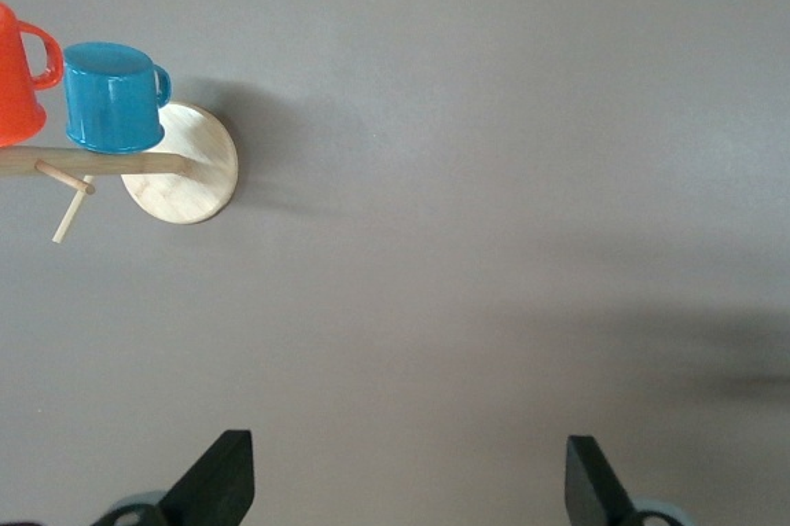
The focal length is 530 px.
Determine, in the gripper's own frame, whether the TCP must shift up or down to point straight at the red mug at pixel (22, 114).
Up.
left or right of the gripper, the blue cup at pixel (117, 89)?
Left.
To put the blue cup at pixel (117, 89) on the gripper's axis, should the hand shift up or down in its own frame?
Up.
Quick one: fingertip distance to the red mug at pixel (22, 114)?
0.336 m.
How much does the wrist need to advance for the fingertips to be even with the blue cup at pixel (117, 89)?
0.275 m.
